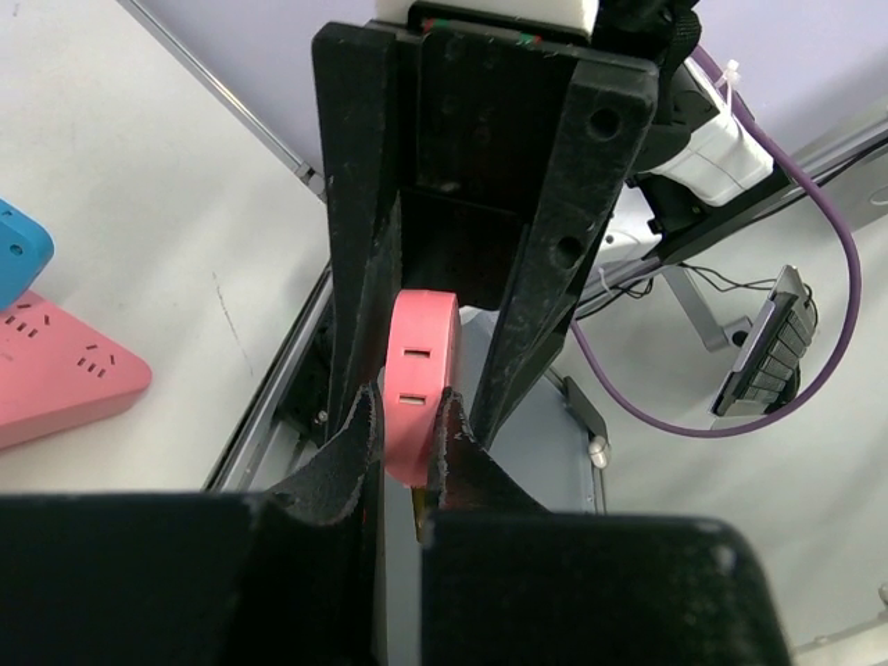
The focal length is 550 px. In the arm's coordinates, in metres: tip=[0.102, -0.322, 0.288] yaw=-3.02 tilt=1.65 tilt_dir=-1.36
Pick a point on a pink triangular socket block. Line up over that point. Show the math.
Pink triangular socket block: at (65, 378)
Where the gripper would land: (44, 628)
Error right in the image ~ -0.061 m, after correcting for the viewing angle (in raw pixels, the point is right of the landing spot)
Error up in the image ~ 0.108 m
Image right, in the arm's axes = (cos(yaw), sin(yaw)) = (cos(-3.02), sin(-3.02)) = (-0.993, -0.121)
Image up, in the arm's axes = (-sin(yaw), cos(yaw)) = (0.121, -0.993)
Move = error right * image right + error up * image up = -0.061 * (-0.993, -0.121) + 0.108 * (0.121, -0.993) = (0.074, -0.100) m
New position = tip + move = (0.102, -0.322) + (0.074, -0.100) = (0.176, -0.422) m
Length of the move = sqrt(0.074**2 + (-0.100)**2) = 0.124 m
Lined up before moving (within 0.02 m)? 0.124 >= 0.02, so no
